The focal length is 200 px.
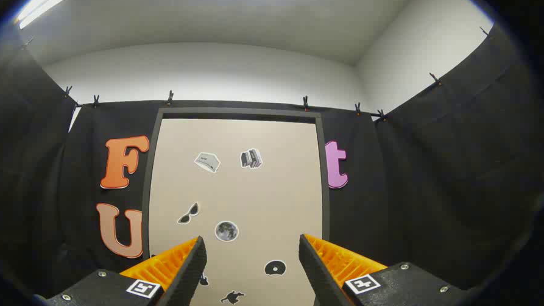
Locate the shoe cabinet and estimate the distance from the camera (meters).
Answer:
[234, 233], 0.330 meters

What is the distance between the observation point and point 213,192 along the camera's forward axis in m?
0.35

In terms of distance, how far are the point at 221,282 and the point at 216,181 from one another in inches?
9.03

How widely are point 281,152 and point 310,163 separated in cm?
6.3

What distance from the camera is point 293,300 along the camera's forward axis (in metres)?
0.30

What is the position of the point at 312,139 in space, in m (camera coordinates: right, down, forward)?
(0.087, -0.033, 0.415)

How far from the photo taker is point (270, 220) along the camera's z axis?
0.35m

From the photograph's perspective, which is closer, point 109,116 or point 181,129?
point 181,129

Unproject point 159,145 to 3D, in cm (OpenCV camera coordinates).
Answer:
(-22.9, -1.7, 36.1)

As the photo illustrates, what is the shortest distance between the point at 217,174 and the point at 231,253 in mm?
174

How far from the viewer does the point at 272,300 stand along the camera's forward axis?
29.4 centimetres

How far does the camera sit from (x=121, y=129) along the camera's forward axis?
75.4 cm

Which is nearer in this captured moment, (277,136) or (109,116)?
(277,136)

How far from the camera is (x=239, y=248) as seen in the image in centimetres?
32.2

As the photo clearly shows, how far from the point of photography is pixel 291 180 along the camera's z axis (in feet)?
1.25

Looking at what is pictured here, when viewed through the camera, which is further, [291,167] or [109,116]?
[109,116]

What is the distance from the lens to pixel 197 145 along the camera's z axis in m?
0.37

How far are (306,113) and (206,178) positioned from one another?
264 mm
